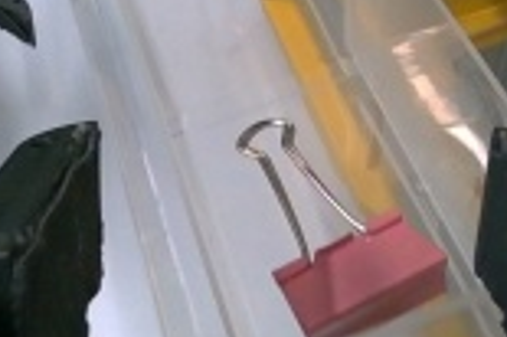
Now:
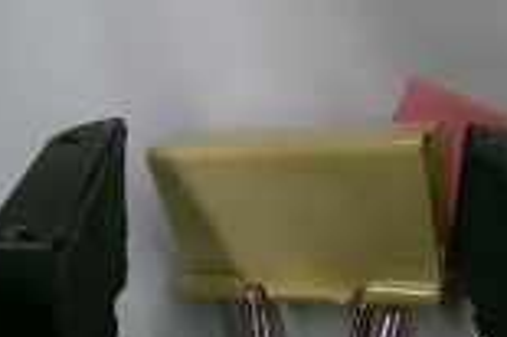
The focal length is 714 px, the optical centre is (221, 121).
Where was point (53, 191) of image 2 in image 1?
on the gripper
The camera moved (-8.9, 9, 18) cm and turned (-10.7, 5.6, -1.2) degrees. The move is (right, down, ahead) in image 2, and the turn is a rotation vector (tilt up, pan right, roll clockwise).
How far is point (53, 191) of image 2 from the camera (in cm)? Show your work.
Match in image 1: it moves with the camera, so can't triangulate
Estimated depth ≈ 7.7 cm
